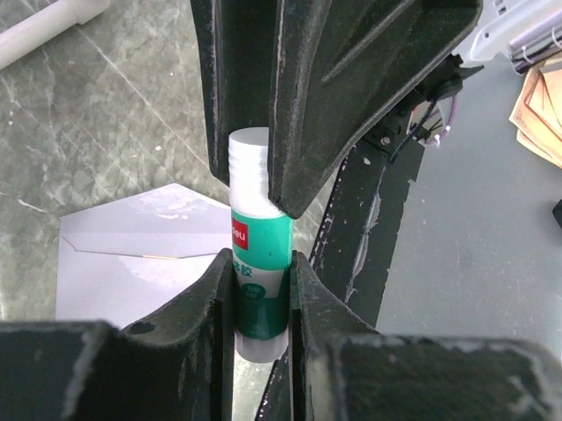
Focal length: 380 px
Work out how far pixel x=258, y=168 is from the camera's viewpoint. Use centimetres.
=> 10.4
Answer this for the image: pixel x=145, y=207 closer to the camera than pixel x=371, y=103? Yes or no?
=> no
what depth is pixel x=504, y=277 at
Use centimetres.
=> 61.9
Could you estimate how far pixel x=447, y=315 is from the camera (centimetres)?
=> 55.6
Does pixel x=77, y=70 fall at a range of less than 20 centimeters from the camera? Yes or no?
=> no
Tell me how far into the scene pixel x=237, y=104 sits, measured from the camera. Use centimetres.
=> 11.0
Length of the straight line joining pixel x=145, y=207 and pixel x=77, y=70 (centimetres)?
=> 17.4
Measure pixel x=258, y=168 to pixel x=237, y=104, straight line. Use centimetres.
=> 2.1
